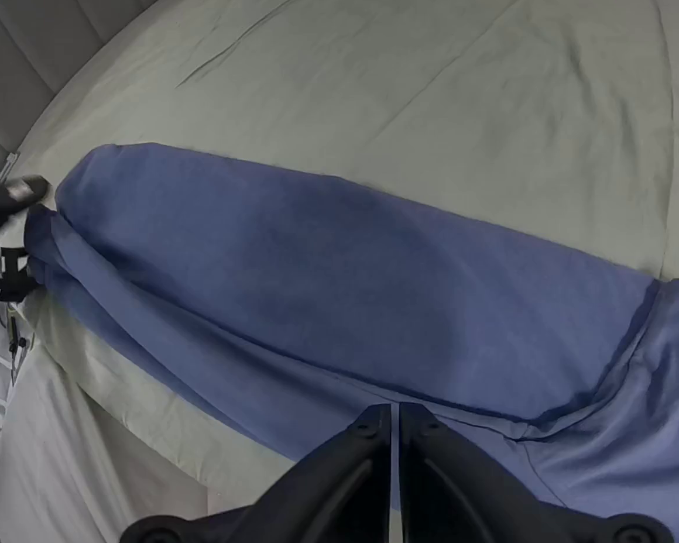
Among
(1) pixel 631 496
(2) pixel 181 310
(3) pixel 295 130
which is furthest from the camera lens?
(3) pixel 295 130

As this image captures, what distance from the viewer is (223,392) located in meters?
0.182

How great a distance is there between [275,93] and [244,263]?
0.168m

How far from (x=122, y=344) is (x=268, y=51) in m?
0.318

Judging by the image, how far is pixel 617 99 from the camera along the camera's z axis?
20.6cm

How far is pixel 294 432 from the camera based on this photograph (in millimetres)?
171

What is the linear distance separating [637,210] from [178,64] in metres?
0.520

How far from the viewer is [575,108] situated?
210 mm

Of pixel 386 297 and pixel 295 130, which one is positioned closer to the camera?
pixel 386 297

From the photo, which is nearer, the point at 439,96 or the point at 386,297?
the point at 386,297

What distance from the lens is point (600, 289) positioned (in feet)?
0.515

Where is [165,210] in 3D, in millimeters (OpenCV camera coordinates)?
(-147, -49, 255)

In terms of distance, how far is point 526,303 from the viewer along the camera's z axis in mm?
166

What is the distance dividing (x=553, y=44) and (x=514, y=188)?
21.8 centimetres

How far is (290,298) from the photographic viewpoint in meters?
0.200

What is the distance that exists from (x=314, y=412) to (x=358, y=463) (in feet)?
0.367

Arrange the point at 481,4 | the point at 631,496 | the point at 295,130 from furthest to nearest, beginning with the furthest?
the point at 481,4, the point at 295,130, the point at 631,496

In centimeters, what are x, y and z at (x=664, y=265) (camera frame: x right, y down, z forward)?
(21.8, -0.4, 15.0)

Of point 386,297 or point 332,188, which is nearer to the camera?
point 386,297

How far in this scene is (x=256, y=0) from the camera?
392mm

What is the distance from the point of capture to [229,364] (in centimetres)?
19.0

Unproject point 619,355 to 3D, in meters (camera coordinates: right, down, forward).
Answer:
(0.159, 0.050, 0.141)

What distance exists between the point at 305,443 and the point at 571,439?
5.67 inches
